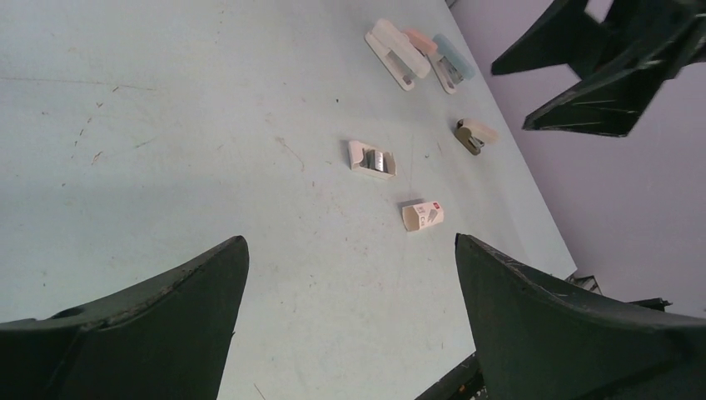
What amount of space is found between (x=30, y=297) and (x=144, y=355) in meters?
0.173

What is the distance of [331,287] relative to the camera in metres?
0.317

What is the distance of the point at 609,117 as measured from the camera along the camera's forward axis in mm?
289

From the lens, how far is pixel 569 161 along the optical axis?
0.748m

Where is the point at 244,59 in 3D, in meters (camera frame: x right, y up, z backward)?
(-0.112, 0.143, -0.360)

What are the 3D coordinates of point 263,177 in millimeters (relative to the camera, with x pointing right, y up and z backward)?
(-81, 21, -318)

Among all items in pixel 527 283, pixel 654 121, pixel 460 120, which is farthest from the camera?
pixel 654 121

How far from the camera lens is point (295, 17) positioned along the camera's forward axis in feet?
1.452

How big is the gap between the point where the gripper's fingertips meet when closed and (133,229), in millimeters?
169

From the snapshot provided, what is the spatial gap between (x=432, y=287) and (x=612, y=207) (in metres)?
0.526

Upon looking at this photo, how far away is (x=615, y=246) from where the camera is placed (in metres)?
0.706

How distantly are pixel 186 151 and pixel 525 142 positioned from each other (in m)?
0.743

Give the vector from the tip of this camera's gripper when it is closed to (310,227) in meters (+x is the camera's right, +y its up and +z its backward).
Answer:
(-0.040, -0.007, -0.180)

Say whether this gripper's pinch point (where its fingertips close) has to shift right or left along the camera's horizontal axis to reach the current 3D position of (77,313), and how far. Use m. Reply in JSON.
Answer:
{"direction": "left", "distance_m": 0.057}

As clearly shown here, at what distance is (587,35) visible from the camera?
0.326 metres

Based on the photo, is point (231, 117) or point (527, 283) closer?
point (527, 283)

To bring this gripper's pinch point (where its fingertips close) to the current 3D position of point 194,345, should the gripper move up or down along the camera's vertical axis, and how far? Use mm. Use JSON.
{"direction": "down", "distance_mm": 23}

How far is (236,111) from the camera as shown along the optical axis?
1.075ft

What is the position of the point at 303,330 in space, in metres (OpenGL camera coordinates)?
(-0.041, -0.103, -0.284)

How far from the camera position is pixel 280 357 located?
264 millimetres

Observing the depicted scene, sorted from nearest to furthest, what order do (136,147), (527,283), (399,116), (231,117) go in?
(527,283) < (136,147) < (231,117) < (399,116)

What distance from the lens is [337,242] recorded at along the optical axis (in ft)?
1.124

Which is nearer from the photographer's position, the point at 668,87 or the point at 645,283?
the point at 668,87

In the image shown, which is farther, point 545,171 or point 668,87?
point 545,171

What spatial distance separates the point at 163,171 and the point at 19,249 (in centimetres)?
9.4

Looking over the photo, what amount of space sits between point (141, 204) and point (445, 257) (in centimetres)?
33.5

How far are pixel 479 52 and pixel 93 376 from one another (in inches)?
37.62
